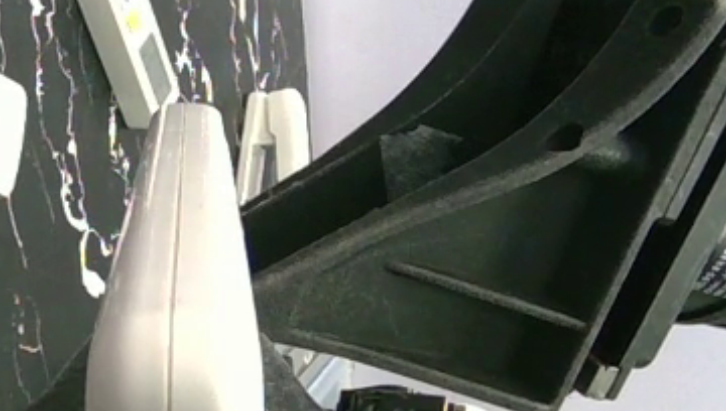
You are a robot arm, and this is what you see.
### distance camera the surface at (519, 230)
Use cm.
20.9 centimetres

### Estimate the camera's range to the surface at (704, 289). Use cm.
24.5 centimetres

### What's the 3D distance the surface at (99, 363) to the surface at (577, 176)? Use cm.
15.2 centimetres

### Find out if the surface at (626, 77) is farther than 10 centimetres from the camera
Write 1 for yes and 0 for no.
1

